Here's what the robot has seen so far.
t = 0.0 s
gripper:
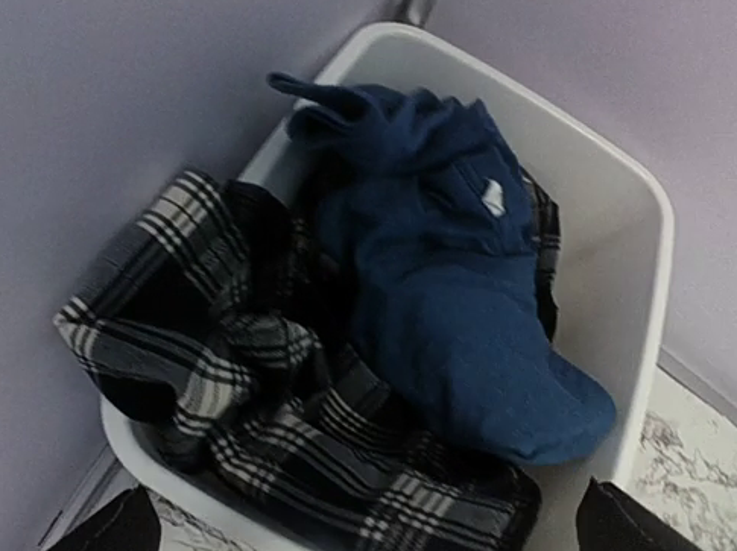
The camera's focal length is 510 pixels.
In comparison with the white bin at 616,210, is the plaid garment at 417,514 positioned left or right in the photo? Left
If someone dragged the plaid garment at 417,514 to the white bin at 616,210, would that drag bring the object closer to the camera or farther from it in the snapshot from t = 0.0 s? Farther
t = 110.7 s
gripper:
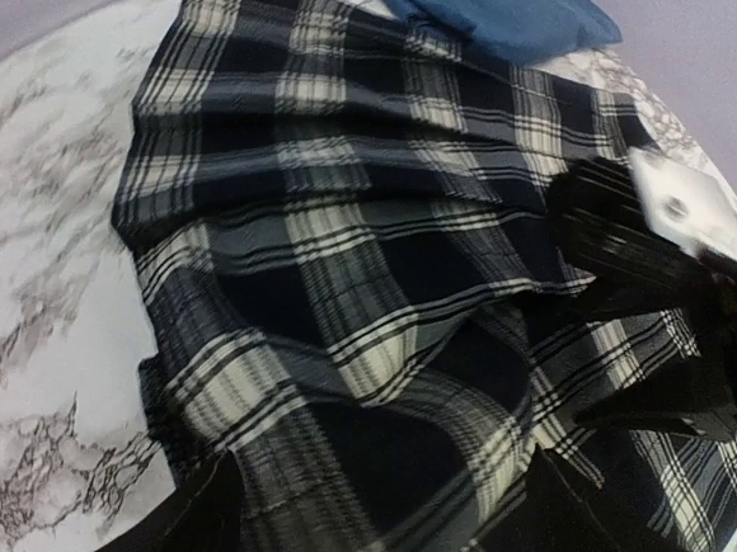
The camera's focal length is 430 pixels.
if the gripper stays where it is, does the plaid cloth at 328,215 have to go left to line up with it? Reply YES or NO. NO
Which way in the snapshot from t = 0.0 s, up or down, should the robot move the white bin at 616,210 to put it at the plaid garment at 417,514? Down
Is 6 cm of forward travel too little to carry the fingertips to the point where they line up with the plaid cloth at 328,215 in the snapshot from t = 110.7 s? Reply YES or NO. YES
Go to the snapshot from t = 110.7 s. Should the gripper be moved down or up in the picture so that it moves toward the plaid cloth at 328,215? Up
